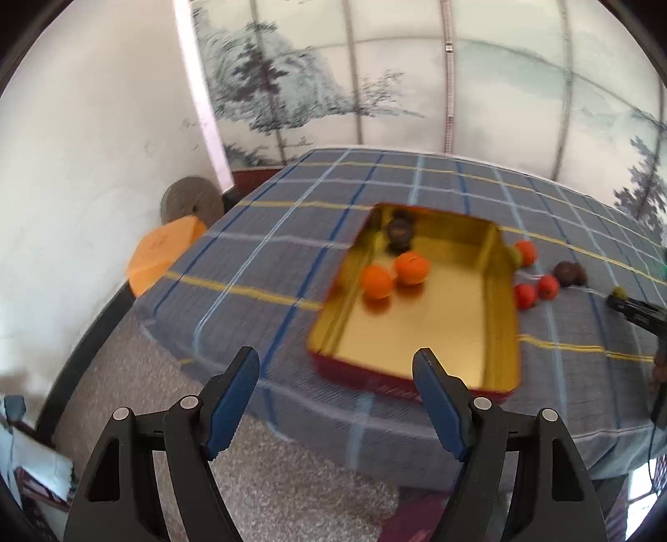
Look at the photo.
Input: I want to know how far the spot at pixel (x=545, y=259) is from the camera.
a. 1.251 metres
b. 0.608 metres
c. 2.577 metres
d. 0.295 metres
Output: d
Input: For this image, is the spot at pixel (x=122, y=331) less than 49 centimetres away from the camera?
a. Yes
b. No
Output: b
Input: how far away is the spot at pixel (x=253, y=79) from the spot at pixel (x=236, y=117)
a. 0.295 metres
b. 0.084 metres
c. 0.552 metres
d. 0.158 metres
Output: a
